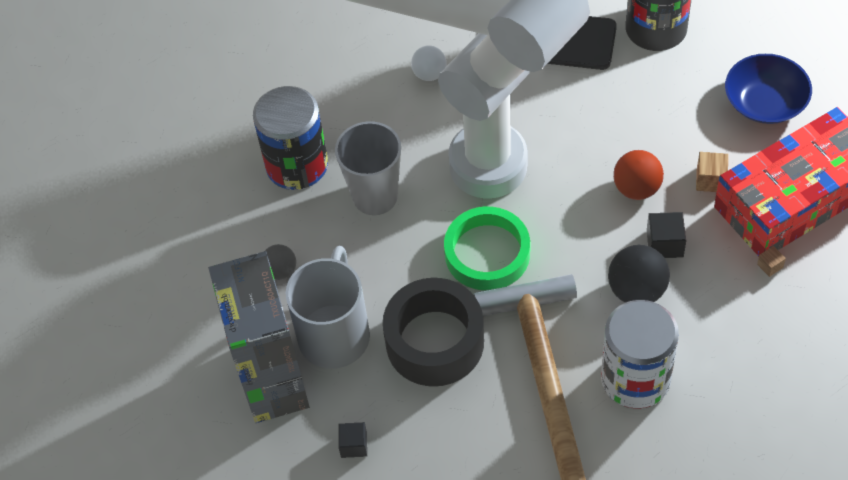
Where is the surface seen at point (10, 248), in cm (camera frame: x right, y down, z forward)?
(-47.7, 1.0, 179.5)

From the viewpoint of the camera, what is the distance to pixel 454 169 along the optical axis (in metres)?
1.780

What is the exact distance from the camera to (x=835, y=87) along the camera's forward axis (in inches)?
72.83

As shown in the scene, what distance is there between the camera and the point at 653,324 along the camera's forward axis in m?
1.572

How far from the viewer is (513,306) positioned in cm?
169.8

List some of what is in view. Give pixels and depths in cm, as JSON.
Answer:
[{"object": "mug", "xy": [325, 302], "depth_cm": 171.9}, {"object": "bowl", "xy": [768, 88], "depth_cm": 185.0}]

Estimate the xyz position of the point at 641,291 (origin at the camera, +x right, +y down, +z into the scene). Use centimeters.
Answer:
(23.2, 5.5, 166.2)

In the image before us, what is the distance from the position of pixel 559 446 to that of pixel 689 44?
0.569m

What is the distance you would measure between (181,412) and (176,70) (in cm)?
46.8

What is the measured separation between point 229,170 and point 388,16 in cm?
29.2

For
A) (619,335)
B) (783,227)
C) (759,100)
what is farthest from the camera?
(759,100)

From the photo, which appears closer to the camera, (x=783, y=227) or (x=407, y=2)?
(x=407, y=2)

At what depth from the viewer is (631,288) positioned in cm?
166.3

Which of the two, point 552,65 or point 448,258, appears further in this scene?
point 552,65

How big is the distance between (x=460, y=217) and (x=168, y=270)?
13.26 inches

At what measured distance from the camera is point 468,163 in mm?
1779

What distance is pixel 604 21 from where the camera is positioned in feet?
6.273

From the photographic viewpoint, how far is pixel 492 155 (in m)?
1.751
